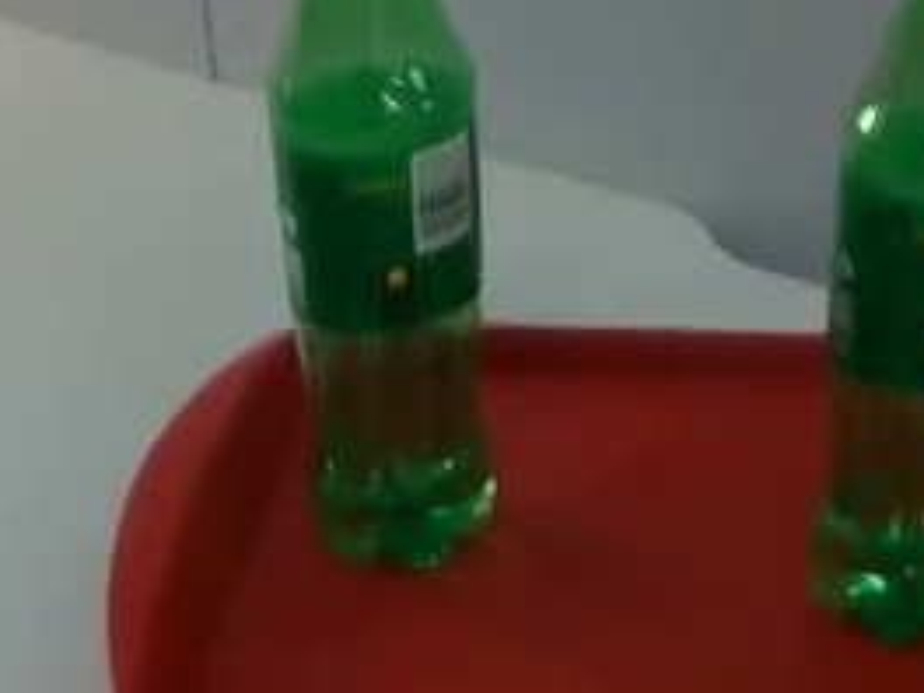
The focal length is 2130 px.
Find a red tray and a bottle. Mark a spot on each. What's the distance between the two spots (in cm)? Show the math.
Red tray: at (628, 656), depth ≈ 67.0 cm
Bottle: at (372, 96), depth ≈ 61.0 cm
Gap in the image plane ≈ 17.9 cm
Depth gap = 67.0 − 61.0 = 6.0 cm
Straight-line distance = √(gap in the image plane² + depth gap²) = √(17.9² + 6.0²) = 18.9 cm
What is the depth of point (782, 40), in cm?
83.5
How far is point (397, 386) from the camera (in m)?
0.668
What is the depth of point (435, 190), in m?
0.628
